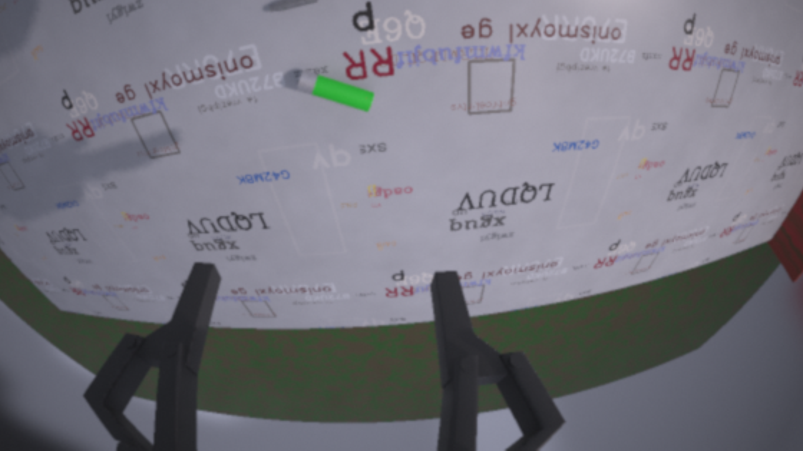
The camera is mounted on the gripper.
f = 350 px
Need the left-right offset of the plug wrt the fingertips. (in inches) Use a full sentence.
The left-right offset of the plug with respect to the end effector is 0.9 inches left.
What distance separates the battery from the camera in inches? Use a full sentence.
Along the camera's viewing axis, the battery is 8.7 inches out.
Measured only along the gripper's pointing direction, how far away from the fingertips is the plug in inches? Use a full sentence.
To be level with the plug, the gripper must still advance 5.9 inches.
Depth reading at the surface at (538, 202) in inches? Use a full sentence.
From the viewpoint of this photo, the surface at (538, 202) is 11.8 inches away.
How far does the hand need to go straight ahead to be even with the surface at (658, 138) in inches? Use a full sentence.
Measured along the approach axis, the fingertips are short of the surface at (658, 138) by 5.9 inches.
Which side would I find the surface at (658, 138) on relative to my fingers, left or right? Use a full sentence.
Measured against the claw, the surface at (658, 138) lies right.
